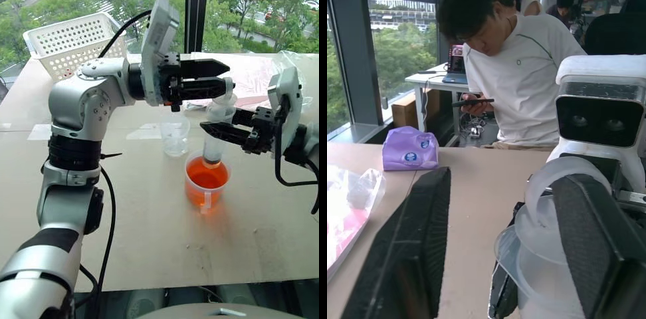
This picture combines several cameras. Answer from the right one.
the person seen at 516,73 / the spot at pixel 337,50 distance (mm) = 789
camera range to the person seen at 516,73 (mm) = 907
the spot at pixel 515,77 to the spot at pixel 514,122 straight line (mm) = 155
